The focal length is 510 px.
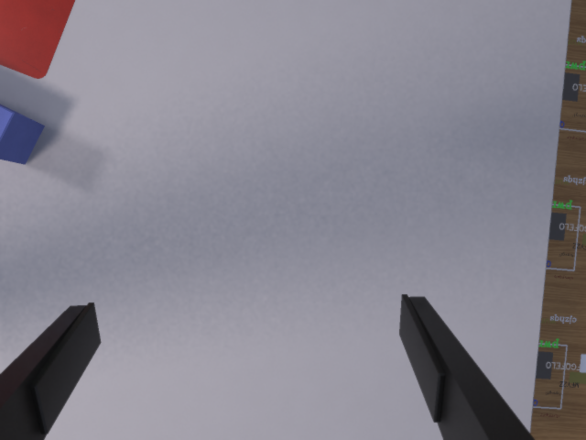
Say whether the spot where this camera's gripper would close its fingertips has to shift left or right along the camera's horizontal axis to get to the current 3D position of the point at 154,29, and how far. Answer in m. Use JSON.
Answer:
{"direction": "left", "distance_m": 0.111}

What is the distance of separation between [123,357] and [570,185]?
117.7 cm

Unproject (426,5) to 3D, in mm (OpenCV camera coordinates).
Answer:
(124, -199, 470)

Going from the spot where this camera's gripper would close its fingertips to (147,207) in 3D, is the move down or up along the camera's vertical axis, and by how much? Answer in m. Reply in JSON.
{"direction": "up", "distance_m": 0.037}

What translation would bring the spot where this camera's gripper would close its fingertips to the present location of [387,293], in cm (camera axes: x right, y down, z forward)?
(10.0, 4.3, 33.7)

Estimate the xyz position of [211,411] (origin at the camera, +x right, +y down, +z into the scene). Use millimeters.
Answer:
(-73, 172, 458)

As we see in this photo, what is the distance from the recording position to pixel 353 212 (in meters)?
0.467

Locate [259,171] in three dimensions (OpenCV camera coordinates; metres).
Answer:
(-0.030, -0.043, 0.458)

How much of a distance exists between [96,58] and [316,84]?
19.5 centimetres

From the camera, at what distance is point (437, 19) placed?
47.2 centimetres

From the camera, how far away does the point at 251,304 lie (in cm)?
45.9

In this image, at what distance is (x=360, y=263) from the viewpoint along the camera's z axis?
0.469m

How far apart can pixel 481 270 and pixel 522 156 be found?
11.6cm

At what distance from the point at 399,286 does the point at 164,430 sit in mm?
250

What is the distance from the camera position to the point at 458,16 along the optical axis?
474 millimetres

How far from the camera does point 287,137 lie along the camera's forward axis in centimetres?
46.0

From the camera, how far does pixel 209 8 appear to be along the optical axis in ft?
1.481

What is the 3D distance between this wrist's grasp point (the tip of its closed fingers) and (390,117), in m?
0.370

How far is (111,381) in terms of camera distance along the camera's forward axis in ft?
1.472

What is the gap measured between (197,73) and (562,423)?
1.276m

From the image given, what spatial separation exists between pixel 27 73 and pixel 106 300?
0.207 meters

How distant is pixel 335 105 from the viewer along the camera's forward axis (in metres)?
0.464
